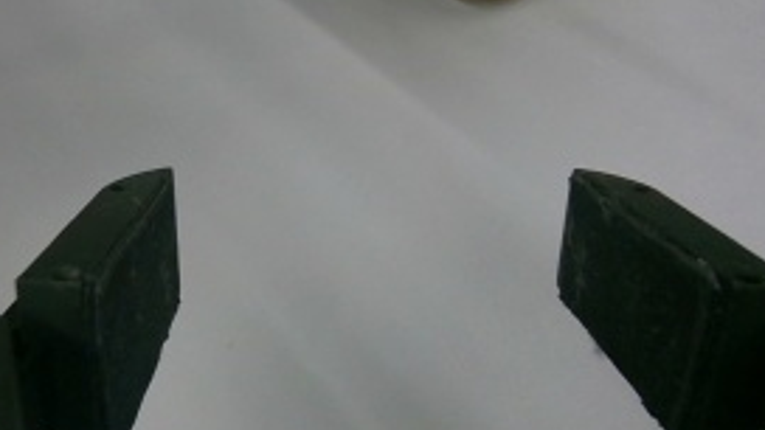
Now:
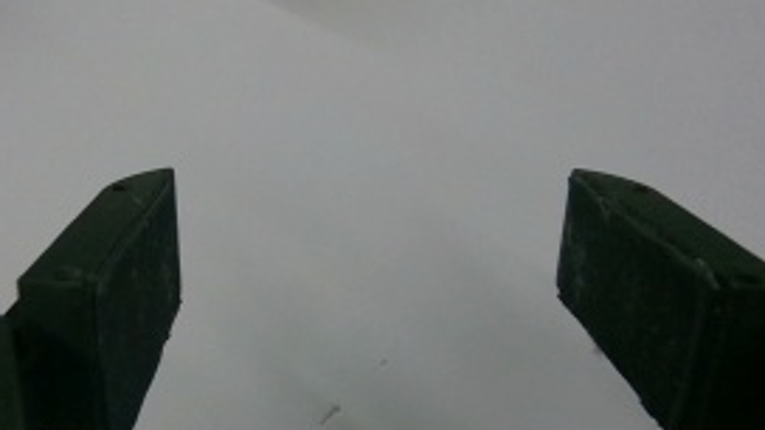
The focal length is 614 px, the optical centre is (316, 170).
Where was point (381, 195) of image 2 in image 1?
[520, 385]
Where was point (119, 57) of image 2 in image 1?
[233, 143]
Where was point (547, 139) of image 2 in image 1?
hidden
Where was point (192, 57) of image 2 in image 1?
[313, 155]
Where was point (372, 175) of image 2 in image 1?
[512, 356]
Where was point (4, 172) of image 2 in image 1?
hidden
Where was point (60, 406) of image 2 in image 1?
on the gripper
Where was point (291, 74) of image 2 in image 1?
[424, 196]
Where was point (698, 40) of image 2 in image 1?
out of view
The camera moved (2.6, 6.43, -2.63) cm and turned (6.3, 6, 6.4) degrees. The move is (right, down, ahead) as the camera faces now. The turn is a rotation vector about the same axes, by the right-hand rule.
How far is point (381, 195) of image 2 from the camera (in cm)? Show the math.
Same point in image 1: (520, 385)
Lens distortion: small
Without the rotation = (520, 385) rotated by (-6.3, -6, -6.4) degrees = (484, 435)
Shift in y = 435 − 195 = 240 px
Pixels from centre = 435 − 170 = 265 px
Depth = (focal length × move down − pixels from centre × move ahead) ÷ shift = (614 × 6.43 − 265 × (-2.63)) ÷ 240 = (3948.02 − (-696.95)) ÷ 240 = 4644.97 ÷ 240 = 19.4 cm
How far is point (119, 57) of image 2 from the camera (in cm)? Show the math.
Same point in image 1: (233, 143)
Lens distortion: small
Without the rotation = (233, 143) rotated by (-6.3, -6, -6.4) degrees = (167, 224)
Shift in y = 224 − 57 = 167 px
Pixels from centre = 224 − 170 = 54 px
Depth = (focal length × move down − pixels from centre × move ahead) ÷ shift = (614 × 6.43 − 54 × (-2.63)) ÷ 167 = (3948.02 − (-142.02)) ÷ 167 = 4090.04 ÷ 167 = 24.5 cm
